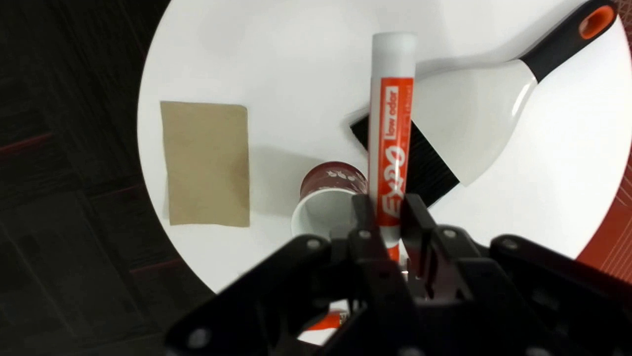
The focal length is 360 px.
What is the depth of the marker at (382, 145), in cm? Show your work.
Physical size ~ 1.7 cm
Opposite edges: (367, 145), (409, 147)
Apparent size = sqrt((409 - 367)**2 + (147 - 145)**2) = 42 px
Distance from the camera = focal length * physical size / apparent size = 360 * 1.7 / 42 = 14.6 cm
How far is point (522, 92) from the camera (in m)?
0.389
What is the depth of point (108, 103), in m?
1.166
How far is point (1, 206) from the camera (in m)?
1.335
